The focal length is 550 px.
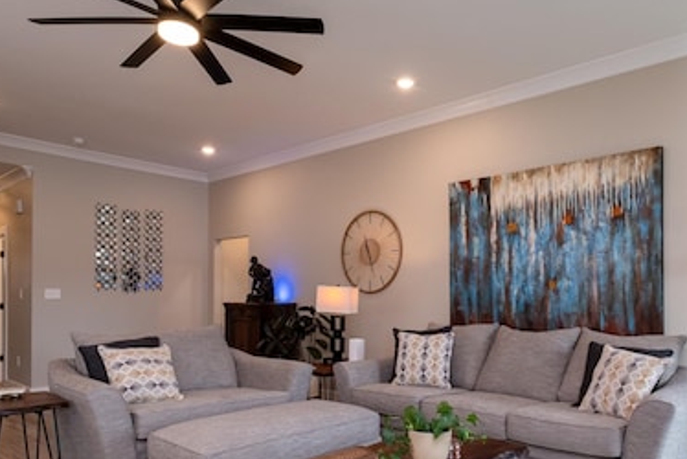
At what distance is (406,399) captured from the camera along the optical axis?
3.73 meters

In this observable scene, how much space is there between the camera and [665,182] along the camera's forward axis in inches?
143

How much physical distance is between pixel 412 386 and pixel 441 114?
8.07 ft

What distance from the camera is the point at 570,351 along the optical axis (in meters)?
3.64

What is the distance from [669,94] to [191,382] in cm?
391

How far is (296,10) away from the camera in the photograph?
350 cm

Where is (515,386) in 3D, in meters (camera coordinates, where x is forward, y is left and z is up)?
(3.72, -1.22, -1.12)

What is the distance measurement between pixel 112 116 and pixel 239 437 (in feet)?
12.7

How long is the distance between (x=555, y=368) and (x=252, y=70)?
10.2 feet

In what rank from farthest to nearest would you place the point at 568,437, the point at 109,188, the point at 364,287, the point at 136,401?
the point at 109,188, the point at 364,287, the point at 136,401, the point at 568,437

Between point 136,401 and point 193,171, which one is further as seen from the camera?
point 193,171

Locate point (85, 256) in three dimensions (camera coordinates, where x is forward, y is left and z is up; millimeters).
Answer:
(6842, 3001, -353)

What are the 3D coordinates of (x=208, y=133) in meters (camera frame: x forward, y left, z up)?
(6.04, 1.36, 0.96)

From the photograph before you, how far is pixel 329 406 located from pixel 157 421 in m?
1.00

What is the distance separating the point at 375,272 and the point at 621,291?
7.95 ft

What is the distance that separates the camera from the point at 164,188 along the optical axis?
7553 millimetres

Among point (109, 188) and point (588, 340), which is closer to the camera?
point (588, 340)

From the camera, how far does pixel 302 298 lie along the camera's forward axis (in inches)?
249

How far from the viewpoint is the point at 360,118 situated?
5.41 m

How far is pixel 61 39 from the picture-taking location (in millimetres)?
3998

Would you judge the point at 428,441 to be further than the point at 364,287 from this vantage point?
No

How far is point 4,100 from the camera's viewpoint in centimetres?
525

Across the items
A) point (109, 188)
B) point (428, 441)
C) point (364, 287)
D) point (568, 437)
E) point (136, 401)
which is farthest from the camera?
point (109, 188)
